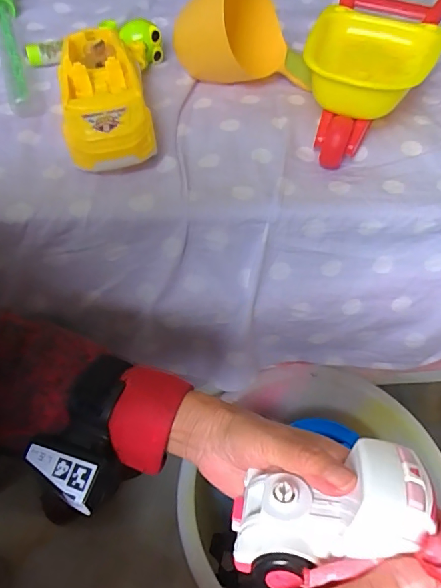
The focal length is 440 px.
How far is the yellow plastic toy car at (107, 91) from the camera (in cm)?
45.1
